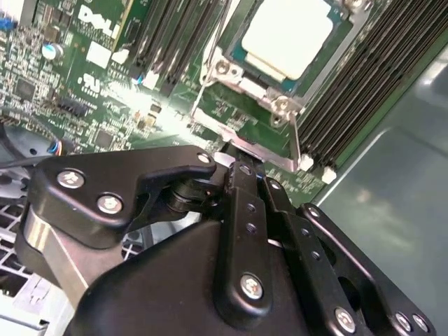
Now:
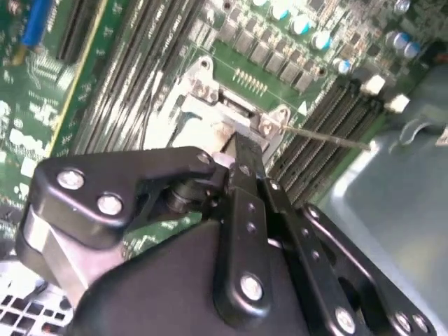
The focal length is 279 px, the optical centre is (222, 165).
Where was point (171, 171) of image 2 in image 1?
on the gripper
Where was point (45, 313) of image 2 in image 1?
hidden
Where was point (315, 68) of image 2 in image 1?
out of view
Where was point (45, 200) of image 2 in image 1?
on the gripper
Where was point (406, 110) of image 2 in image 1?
out of view
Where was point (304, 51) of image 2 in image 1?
out of view
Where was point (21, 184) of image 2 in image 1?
[85, 73]
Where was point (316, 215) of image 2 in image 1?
on the gripper
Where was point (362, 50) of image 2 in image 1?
out of view
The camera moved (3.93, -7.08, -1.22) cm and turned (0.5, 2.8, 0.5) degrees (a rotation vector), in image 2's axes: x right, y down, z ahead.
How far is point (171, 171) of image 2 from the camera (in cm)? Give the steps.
Same point in image 1: it moves with the camera, so can't triangulate
Depth ≈ 9.8 cm
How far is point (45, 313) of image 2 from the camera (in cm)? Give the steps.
Same point in image 1: hidden, so can't triangulate
Depth ≈ 24.8 cm
